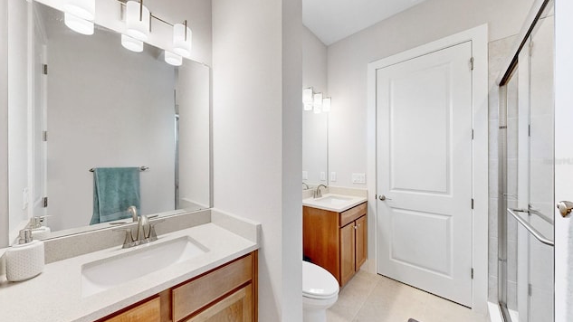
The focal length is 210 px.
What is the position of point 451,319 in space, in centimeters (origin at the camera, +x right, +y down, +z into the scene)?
(133, 129, 167)

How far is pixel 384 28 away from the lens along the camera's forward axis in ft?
7.38

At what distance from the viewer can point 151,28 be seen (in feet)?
4.17

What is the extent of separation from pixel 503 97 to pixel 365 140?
3.73 ft

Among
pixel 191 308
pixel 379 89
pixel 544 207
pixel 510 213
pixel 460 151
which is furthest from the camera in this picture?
pixel 379 89

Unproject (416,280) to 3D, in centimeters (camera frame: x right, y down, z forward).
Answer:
(130, 120, 206)

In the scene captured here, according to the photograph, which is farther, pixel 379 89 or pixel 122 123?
pixel 379 89

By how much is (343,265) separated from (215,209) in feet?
4.31

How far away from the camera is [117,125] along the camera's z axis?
1.16 m

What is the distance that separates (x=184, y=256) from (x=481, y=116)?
247 cm

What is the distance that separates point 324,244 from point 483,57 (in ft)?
6.94

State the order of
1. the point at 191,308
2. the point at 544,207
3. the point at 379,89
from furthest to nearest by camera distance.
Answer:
1. the point at 379,89
2. the point at 544,207
3. the point at 191,308

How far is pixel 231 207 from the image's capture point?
1.36m

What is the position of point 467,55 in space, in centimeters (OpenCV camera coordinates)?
(156, -91, 177)

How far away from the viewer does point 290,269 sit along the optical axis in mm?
1098

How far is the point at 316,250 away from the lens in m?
2.08

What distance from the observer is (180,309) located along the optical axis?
844mm

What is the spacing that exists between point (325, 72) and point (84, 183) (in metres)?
2.58

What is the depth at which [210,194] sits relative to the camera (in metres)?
1.51

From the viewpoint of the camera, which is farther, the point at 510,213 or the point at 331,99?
the point at 331,99

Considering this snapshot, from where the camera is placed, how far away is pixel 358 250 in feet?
7.17

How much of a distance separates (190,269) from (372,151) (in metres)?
2.05

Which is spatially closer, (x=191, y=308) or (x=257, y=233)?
(x=191, y=308)
